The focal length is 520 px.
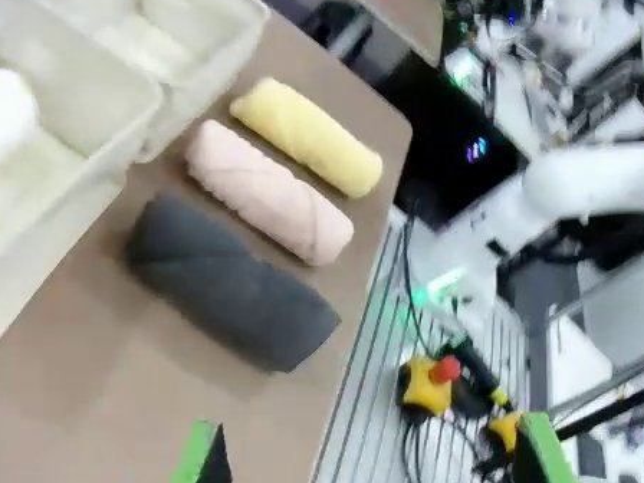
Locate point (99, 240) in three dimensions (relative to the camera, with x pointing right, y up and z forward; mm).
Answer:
(-221, 4, 489)

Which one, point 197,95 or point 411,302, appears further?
point 411,302

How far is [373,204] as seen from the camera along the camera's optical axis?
0.808 m

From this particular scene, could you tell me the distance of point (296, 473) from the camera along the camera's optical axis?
473 mm

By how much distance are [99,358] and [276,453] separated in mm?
190

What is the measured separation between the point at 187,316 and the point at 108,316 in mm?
83

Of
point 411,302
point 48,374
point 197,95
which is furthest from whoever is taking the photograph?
point 411,302

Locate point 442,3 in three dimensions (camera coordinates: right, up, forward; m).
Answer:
(0.594, 1.241, 2.460)

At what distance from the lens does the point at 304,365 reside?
0.556m

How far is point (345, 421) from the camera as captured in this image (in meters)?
0.732

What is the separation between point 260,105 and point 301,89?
0.653 ft

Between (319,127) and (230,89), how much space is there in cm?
15.4

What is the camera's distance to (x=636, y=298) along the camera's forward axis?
8.472 feet

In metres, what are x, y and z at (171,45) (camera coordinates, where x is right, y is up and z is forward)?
(-0.225, 0.293, 0.720)

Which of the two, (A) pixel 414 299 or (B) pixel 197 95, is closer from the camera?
(B) pixel 197 95

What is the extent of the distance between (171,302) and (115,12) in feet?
1.481

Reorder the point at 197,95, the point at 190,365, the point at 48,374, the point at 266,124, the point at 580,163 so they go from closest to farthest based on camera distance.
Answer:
1. the point at 48,374
2. the point at 190,365
3. the point at 197,95
4. the point at 266,124
5. the point at 580,163

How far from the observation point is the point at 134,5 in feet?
2.293

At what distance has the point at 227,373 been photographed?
494 mm

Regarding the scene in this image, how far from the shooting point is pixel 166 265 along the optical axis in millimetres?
463

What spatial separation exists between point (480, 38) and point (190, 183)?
1593 mm

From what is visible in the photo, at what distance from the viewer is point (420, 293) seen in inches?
39.45

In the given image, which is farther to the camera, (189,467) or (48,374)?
(48,374)
